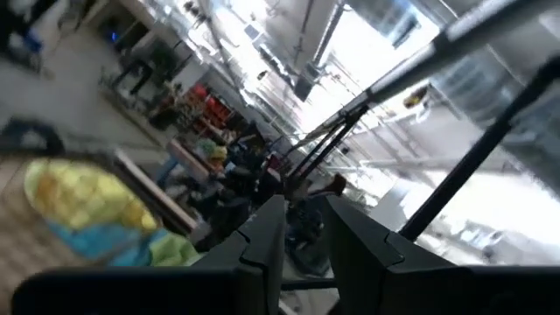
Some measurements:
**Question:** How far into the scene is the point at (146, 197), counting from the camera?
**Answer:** The point at (146, 197) has a depth from the camera of 72.6 centimeters.

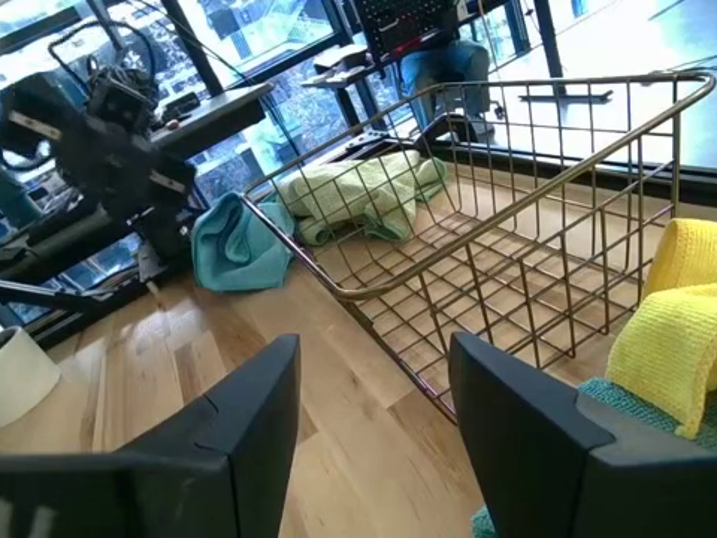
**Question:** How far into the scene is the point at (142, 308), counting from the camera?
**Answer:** The point at (142, 308) has a depth from the camera of 63.5 centimeters.

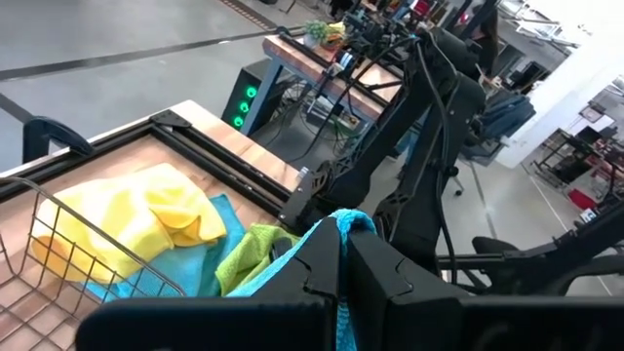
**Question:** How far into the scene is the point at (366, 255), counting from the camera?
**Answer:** The point at (366, 255) has a depth from the camera of 7.6 centimeters.

